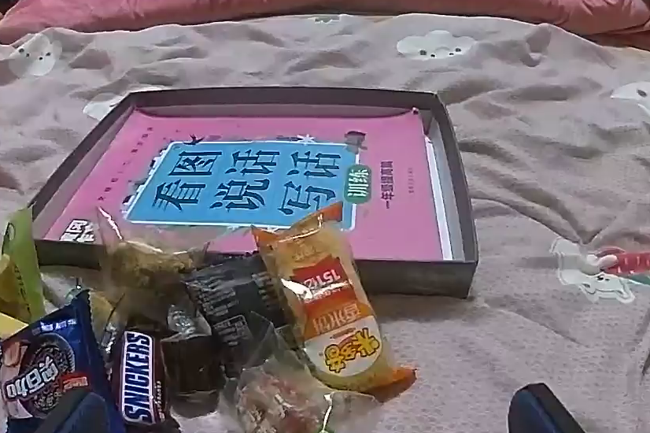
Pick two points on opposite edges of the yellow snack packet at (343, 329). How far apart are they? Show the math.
Real size ~ 8.7 cm
Endpoints: (297, 222), (369, 388)
Size in the image = sqrt((369 - 297)**2 + (388 - 222)**2) = 181 px
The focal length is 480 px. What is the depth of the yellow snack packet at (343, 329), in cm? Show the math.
Distance = focal length * real size / size in the image = 480 * 8.7 / 181 = 23.1 cm
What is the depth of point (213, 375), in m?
0.226
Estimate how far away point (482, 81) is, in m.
0.447
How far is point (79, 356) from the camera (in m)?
0.198
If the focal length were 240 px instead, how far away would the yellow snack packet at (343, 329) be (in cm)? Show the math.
Distance = focal length * real size / size in the image = 240 * 8.7 / 181 = 11.5 cm
